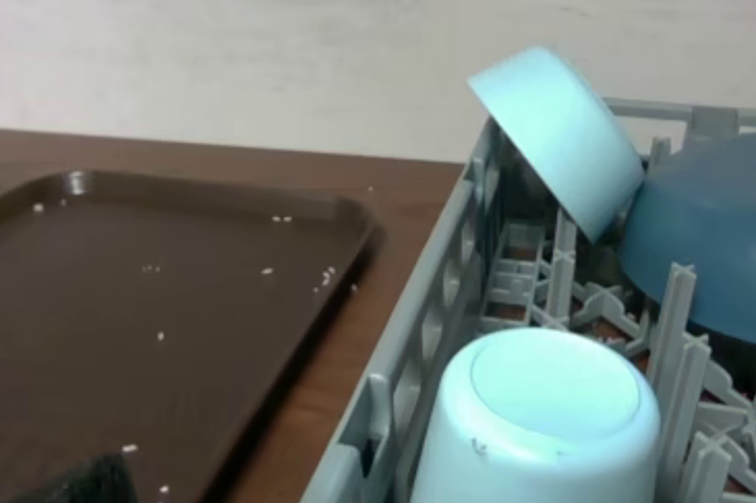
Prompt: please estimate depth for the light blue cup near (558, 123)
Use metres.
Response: 0.333m.

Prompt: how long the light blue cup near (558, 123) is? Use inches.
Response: 3.8in.

